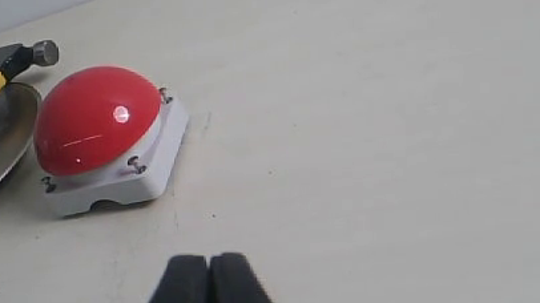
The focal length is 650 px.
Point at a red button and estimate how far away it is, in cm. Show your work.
Position in the image: (101, 109)
Edges: (37, 153), (147, 80)
Span in the image = √((147 − 37)² + (153 − 80)²) = 132 px
Real span ≈ 8.7 cm
Distance from the camera = focal length × real span ÷ span in the image = 650 × 8.7 ÷ 132 = 42.8 cm
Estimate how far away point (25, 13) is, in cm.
78.1
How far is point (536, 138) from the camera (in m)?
0.33
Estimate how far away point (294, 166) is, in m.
0.39
